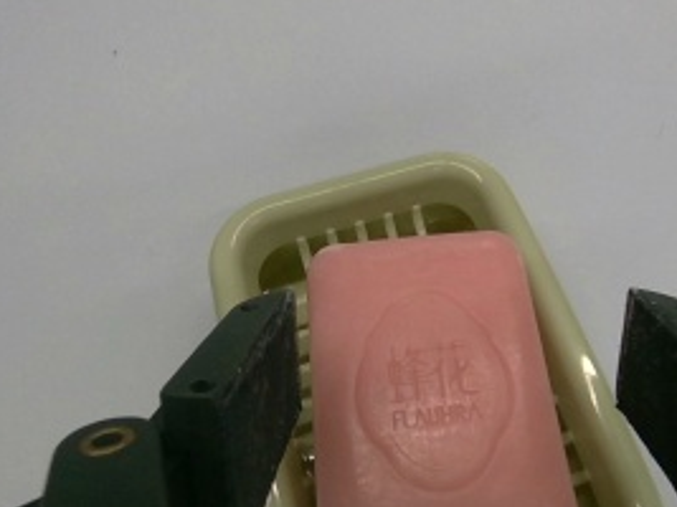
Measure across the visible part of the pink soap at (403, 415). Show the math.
True size ≈ 4.9 cm
Edges: (314, 425), (551, 401)
Size in pixels = √((551 − 314)² + (425 − 401)²) = 238 px
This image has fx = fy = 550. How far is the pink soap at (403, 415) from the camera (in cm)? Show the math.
Depth = focal length × true size ÷ size in pixels = 550 × 4.9 ÷ 238 = 11.3 cm
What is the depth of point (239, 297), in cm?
14.2
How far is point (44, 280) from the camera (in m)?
0.177
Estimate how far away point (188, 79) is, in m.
0.212
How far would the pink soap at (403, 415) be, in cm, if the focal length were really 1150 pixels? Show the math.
Depth = focal length × true size ÷ size in pixels = 1150 × 4.9 ÷ 238 = 23.7 cm
